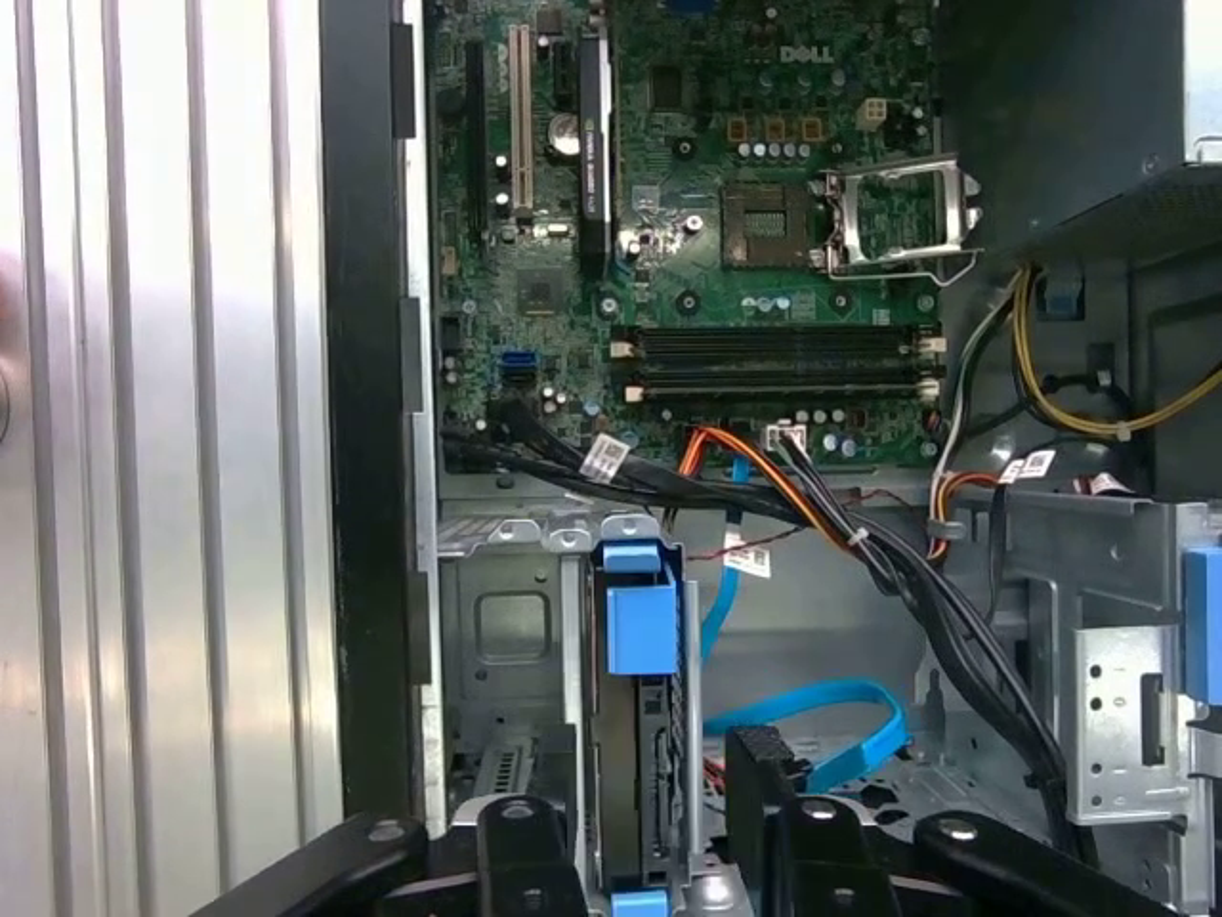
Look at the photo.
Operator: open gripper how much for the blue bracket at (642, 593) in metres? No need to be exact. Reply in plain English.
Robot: Edge to edge, the blue bracket at (642, 593) spans 0.02 m.
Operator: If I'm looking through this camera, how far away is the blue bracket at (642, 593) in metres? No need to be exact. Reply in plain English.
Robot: The scene depth at the blue bracket at (642, 593) is 0.23 m.
